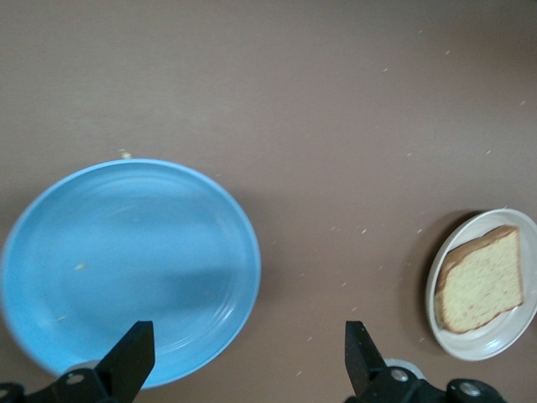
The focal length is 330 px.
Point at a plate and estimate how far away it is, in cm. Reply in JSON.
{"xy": [482, 343], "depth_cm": 42.6}
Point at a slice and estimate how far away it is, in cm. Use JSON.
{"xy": [480, 276], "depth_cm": 39.8}
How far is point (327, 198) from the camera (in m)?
0.344
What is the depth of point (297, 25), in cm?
30.9
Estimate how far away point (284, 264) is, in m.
0.338
